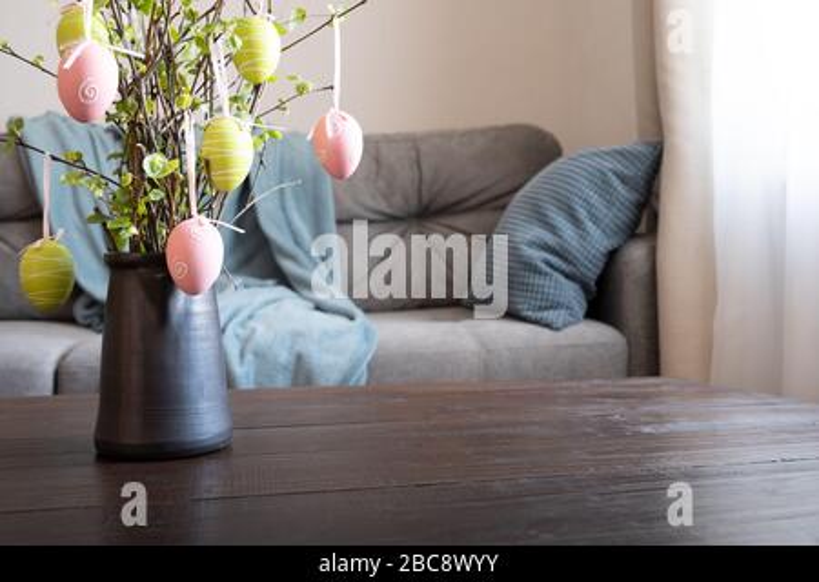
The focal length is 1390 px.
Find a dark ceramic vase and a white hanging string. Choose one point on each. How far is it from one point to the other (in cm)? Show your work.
Dark ceramic vase: pixel (159, 368), depth ≈ 167.3 cm
White hanging string: pixel (192, 164), depth ≈ 161.9 cm
Offset across the image ≈ 24.5 cm
Depth offset = 167.3 − 161.9 = 5.4 cm
Total distance = √(offset across the image² + depth offset²) = √(24.5² + 5.4²) = 25.1 cm
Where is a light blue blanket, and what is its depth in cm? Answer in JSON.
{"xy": [255, 262], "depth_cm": 347.6}
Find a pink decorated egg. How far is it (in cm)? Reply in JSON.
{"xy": [88, 82], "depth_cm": 150.9}
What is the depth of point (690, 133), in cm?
319.6
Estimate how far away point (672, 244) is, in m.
3.141
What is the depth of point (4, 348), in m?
2.798
